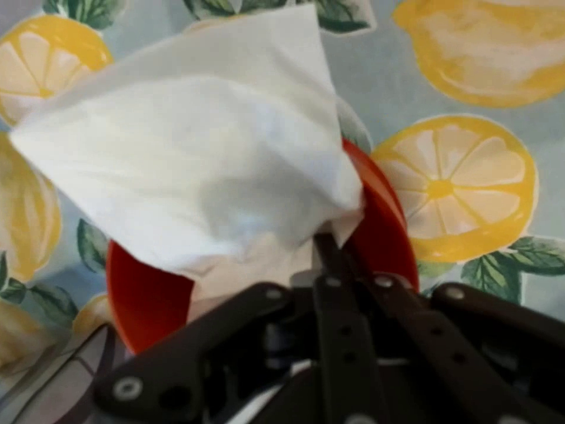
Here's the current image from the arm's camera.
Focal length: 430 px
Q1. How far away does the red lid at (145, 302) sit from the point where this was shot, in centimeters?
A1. The camera is 18.8 centimeters from the red lid at (145, 302).

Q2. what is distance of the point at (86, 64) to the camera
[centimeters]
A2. 21.1 centimeters, roughly.

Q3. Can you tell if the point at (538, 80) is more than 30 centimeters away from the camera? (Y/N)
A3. N

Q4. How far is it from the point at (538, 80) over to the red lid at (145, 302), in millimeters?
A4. About 193 millimeters.

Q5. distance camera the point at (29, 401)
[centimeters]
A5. About 20.4 centimeters from the camera.

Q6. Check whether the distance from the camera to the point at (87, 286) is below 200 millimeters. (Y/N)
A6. N

